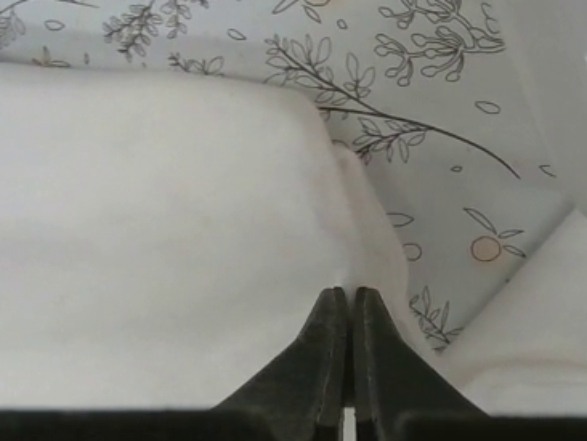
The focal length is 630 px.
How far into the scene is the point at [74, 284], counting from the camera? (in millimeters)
Roughly 195 millimeters from the viewpoint.
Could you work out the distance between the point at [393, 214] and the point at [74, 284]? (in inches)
3.8 inches
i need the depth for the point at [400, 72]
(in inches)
Roughly 7.0 inches.
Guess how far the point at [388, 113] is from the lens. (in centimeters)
18.2 centimeters or so.
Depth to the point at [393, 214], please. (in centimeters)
It's roughly 18.8 centimeters from the lens.
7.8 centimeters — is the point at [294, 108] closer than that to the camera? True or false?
False
